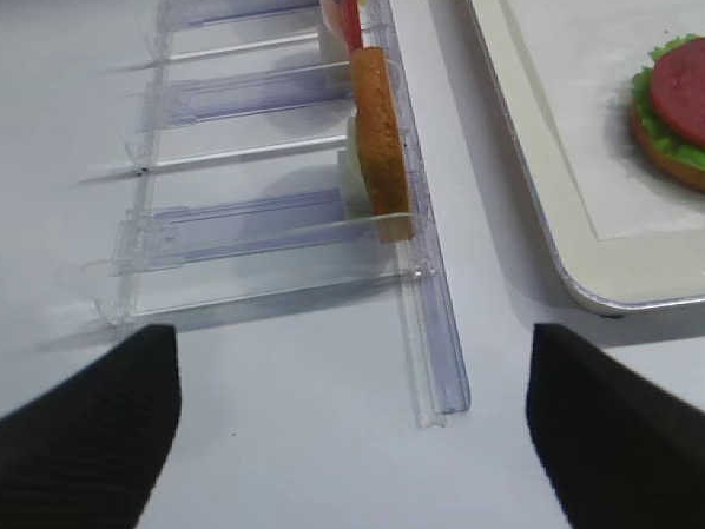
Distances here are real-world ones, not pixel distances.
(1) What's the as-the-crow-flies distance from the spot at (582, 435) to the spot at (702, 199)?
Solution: 27.4 cm
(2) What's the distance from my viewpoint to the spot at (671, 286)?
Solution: 29.4 cm
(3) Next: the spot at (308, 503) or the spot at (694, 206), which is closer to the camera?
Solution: The spot at (308, 503)
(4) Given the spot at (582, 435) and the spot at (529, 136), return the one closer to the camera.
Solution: The spot at (582, 435)
